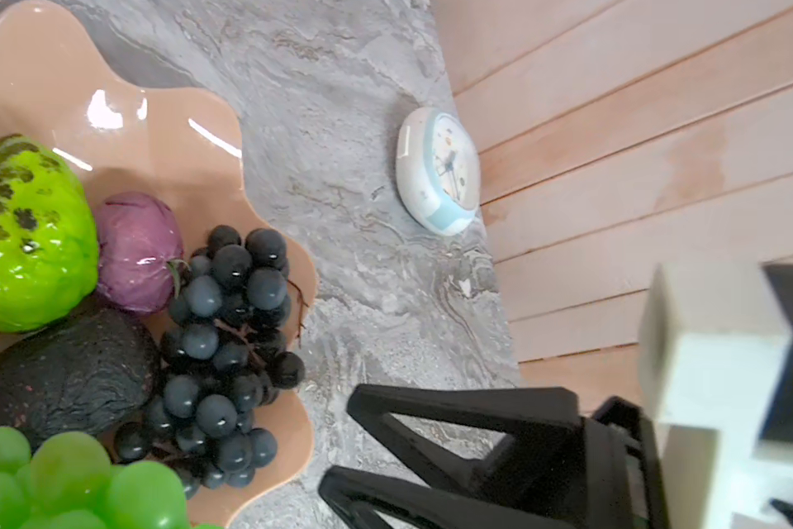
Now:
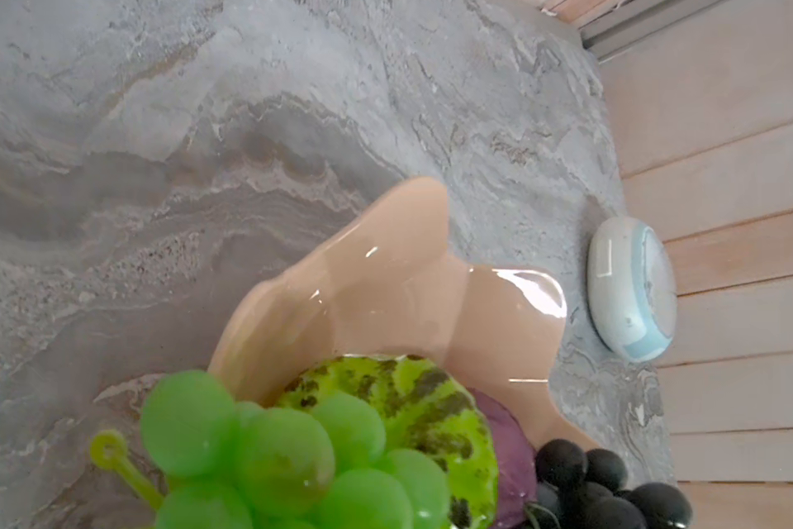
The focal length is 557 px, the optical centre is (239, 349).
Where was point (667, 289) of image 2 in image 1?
[472, 170]
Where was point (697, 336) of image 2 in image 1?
[536, 224]
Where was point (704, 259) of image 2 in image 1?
[536, 153]
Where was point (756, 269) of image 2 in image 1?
[575, 156]
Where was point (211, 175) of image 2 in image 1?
out of view
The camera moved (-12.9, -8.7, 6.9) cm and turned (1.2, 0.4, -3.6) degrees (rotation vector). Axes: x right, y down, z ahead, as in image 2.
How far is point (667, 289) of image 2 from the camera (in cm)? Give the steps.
In image 1: (472, 170)
Lens distortion: small, but non-square pixels can throw off triangulation
Depth: about 45.2 cm
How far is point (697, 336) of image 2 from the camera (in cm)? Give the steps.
In image 1: (536, 224)
Lens distortion: small, but non-square pixels can throw off triangulation
Depth: about 57.5 cm
